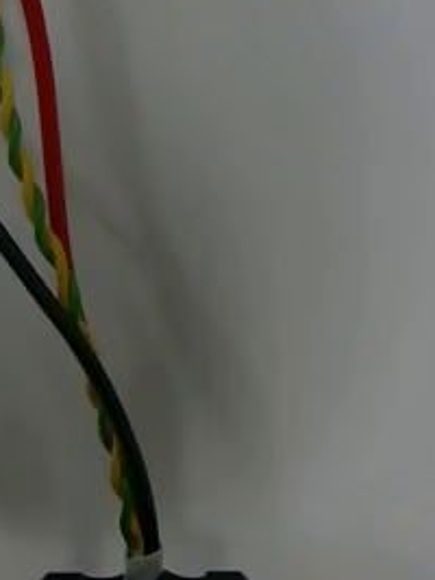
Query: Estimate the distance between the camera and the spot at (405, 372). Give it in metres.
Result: 0.111
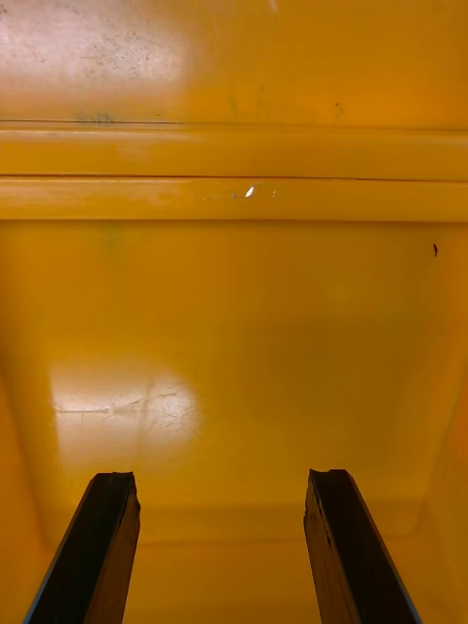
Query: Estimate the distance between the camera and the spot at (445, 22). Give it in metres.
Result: 0.177
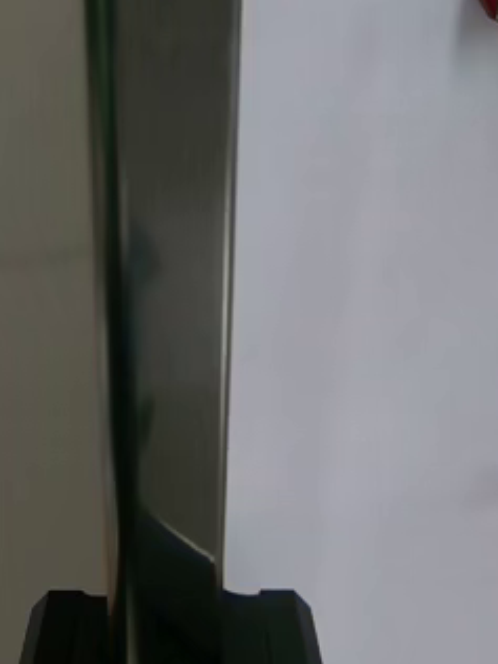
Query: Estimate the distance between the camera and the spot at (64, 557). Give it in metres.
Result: 0.164
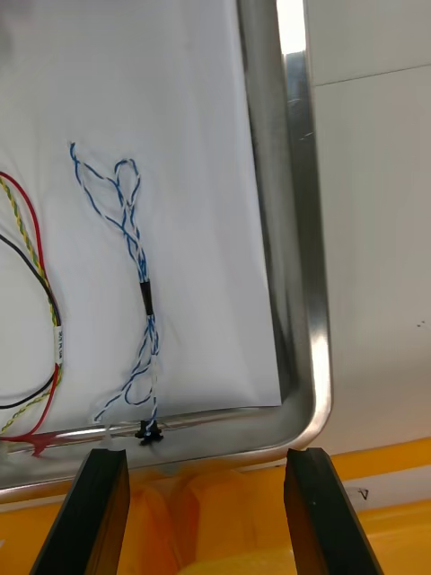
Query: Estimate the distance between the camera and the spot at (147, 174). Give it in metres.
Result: 0.179
